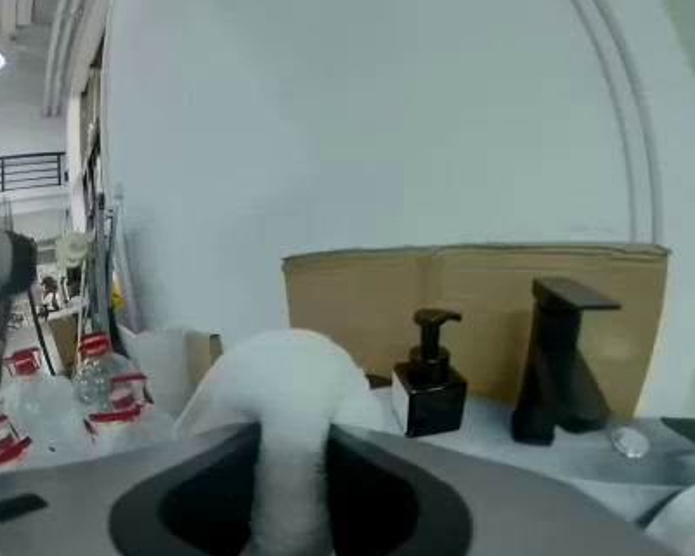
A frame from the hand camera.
**Question:** What is the Euclidean distance between the point at 500,350 and the point at 454,342? I need it in cm. Just the number.
**Answer:** 6.2

**Question:** Give the 3D distance separating the point at 304,471 and the point at 89,94. I need it in cm. Just the number.
**Answer:** 576.5

**Question:** Taking depth into account, what's the distance between the point at 165,357 and the point at 472,381? I need it in cm. Just the number.
**Answer:** 93.6

**Question:** Tell which is farther away: the point at 89,94 or the point at 500,350.
**Answer:** point at 89,94

**Question:** Say whether the point at 165,357 is located less than 33 centimeters from the camera that shot this. Return a boolean.
**Answer:** False

**Question:** Now determine: the point at 454,342 or the point at 132,158, which is farther from the camera?
**Answer:** point at 132,158

**Question:** The point at 472,381 — depth? I need it in cm. Just the number.
**Answer:** 34.8

